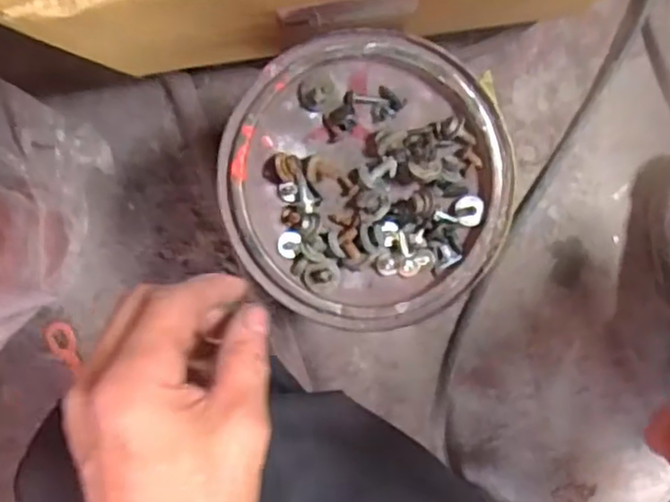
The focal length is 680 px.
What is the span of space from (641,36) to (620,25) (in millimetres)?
20

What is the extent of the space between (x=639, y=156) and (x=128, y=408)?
485 mm

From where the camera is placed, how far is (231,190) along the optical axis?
1.218 ft

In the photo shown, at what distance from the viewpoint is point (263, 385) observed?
30.1cm

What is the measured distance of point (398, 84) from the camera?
1.266 ft

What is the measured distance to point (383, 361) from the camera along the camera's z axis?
1.900 ft

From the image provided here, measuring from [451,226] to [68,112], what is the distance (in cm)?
33.3

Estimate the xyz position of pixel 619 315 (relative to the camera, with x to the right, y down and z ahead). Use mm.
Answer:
(249, 56, 580)

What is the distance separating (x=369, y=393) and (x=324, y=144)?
268 millimetres

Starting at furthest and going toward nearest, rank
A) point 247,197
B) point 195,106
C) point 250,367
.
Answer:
point 195,106 > point 247,197 > point 250,367

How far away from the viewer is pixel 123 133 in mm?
552

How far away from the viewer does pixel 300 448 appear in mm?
358

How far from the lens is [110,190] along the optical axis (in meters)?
0.558

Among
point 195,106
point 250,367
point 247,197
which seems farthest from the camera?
point 195,106

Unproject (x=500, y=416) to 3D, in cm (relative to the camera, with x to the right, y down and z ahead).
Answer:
(14.5, 14.5, 58.6)

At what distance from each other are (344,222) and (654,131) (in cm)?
33.7

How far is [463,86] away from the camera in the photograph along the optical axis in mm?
377

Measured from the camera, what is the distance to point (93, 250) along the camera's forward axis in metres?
0.564

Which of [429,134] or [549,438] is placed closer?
[429,134]

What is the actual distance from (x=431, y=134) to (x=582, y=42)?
0.260 metres

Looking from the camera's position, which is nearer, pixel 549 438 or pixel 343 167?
pixel 343 167

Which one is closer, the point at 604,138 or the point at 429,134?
the point at 429,134

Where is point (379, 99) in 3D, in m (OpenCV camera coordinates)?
(0.025, -0.086, 0.381)
